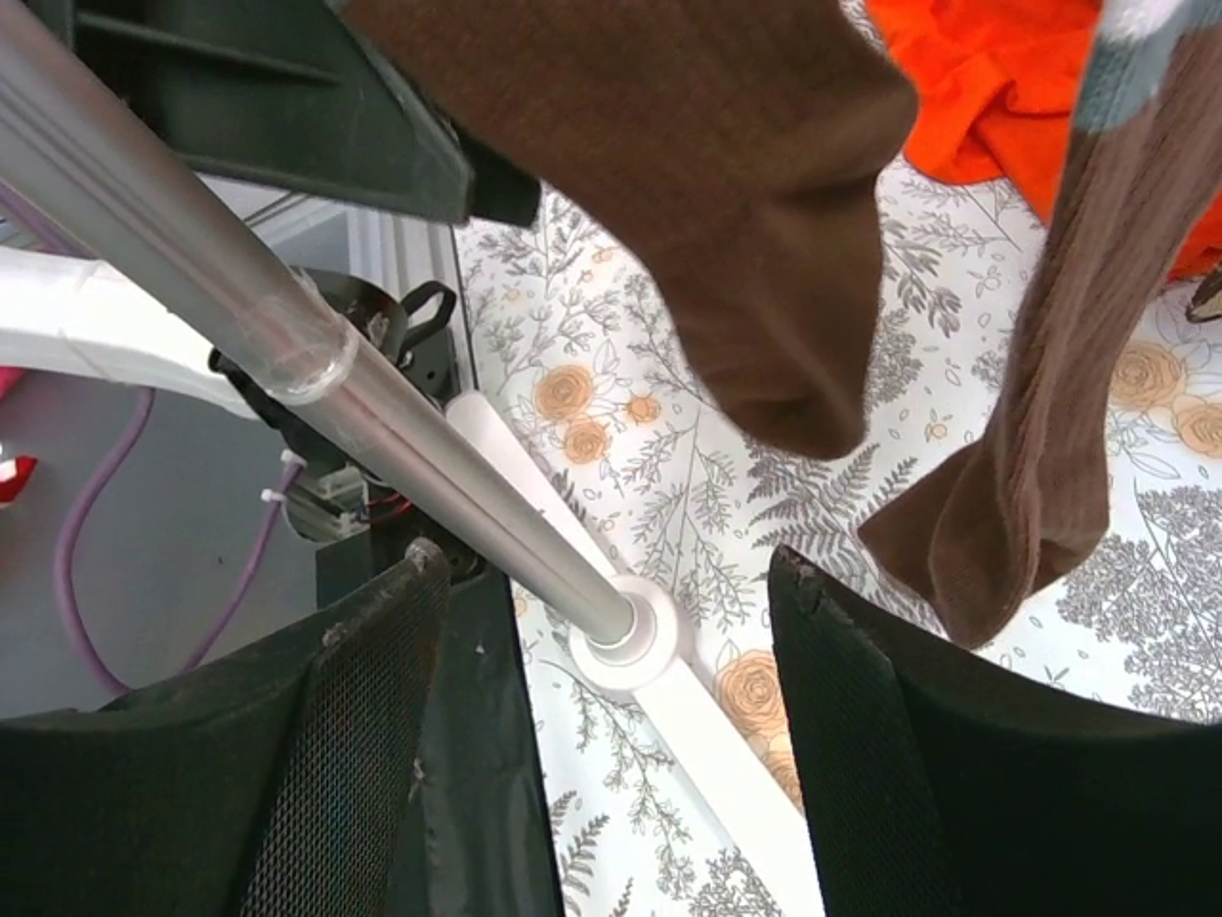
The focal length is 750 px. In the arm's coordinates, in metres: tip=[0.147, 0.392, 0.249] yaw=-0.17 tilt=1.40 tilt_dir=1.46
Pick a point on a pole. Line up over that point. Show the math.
Pole: at (79, 153)
Spot straight below the gripper: (775, 747)
Offset right in the image: about -0.052 m
Offset up in the image: about 0.039 m
Image right, in the arm's axes = (cos(yaw), sin(yaw)) = (cos(-0.17), sin(-0.17)) = (0.986, -0.169)
Image up, in the arm's axes = (-sin(yaw), cos(yaw)) = (0.169, 0.986)
Move = offset right * image right + offset up * image up = -0.052 * (0.986, -0.169) + 0.039 * (0.169, 0.986) = (-0.045, 0.047) m
Goal = tip + move = (0.147, 0.392) + (-0.045, 0.047) = (0.102, 0.439) m
Length of the move = sqrt((-0.045)^2 + 0.047^2) = 0.065 m
Lined up already (within 0.02 m)? 0.065 >= 0.02, so no
